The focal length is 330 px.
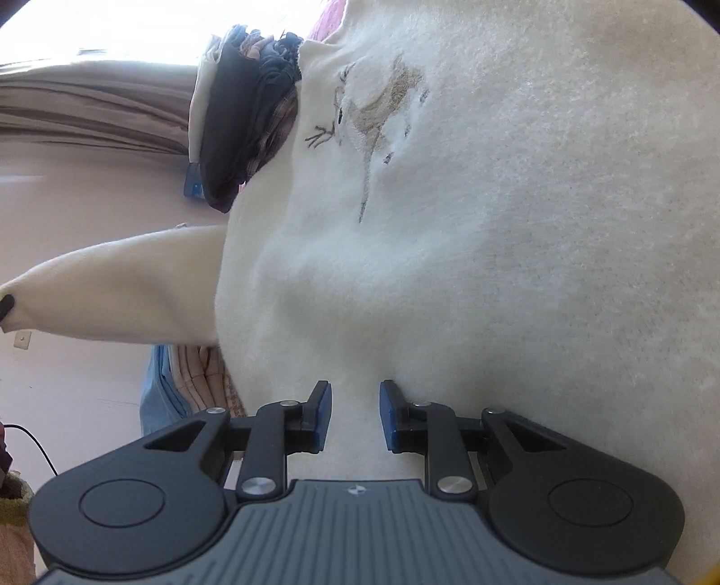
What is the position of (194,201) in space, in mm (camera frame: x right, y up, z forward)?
(-936, 619, 1683)

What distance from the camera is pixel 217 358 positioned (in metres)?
0.402

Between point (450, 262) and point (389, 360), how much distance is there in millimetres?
55

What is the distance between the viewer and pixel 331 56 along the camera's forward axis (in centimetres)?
28.5

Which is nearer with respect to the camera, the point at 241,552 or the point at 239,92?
the point at 241,552

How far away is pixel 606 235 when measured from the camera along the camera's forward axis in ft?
0.228

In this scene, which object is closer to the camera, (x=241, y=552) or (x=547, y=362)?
(x=241, y=552)

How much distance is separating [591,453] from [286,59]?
1.788ft

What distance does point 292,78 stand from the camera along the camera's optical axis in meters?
0.379

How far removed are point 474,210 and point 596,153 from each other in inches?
2.09

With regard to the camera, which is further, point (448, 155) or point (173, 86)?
point (173, 86)

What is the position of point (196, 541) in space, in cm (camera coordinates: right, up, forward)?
(-2.6, -3.7, 4.0)

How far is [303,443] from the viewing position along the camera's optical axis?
9.2 cm

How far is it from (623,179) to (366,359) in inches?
5.43

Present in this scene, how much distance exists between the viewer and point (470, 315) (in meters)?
0.115

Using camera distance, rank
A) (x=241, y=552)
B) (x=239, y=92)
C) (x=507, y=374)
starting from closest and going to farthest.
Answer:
(x=241, y=552), (x=507, y=374), (x=239, y=92)

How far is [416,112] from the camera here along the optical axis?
152 millimetres

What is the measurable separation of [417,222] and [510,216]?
0.054m

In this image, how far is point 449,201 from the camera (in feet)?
0.428

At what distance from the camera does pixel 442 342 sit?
127 millimetres

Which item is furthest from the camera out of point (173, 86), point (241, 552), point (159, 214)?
point (159, 214)

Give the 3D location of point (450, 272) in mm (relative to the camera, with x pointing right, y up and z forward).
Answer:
(35, 15, 124)

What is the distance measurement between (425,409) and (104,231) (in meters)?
1.844
